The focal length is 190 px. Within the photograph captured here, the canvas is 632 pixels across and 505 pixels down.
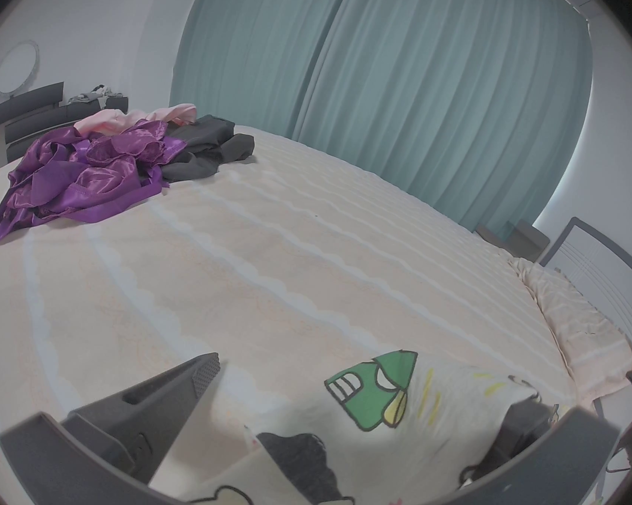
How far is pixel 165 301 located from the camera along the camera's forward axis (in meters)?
0.107

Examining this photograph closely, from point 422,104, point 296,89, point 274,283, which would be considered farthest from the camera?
point 296,89

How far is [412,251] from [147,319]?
13.76 inches

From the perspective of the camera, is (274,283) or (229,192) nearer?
(274,283)

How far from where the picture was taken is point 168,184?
213 millimetres

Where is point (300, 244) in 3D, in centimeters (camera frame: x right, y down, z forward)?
(-1.7, -0.9, 21.3)

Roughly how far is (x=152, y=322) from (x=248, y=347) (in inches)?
2.52

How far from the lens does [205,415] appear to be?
68 mm

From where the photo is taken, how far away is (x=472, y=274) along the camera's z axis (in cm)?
35.0

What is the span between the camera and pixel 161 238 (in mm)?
148

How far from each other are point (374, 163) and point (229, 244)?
3.948ft

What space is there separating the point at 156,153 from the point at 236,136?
0.651 feet

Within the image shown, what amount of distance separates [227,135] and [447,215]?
1.296 metres

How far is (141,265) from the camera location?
0.119 metres

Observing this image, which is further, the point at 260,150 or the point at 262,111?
the point at 262,111

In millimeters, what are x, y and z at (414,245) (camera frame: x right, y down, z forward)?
(185, -15, 340)

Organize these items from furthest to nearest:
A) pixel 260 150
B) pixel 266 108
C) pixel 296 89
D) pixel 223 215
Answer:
pixel 266 108 > pixel 296 89 > pixel 260 150 > pixel 223 215

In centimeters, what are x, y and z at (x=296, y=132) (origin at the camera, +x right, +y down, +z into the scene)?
(-12.4, -80.9, 118.2)

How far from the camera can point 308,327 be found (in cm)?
13.3

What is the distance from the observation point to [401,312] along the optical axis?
17.8 cm

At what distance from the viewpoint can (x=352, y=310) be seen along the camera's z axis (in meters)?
0.160

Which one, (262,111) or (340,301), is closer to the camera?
(340,301)

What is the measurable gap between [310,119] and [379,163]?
531mm
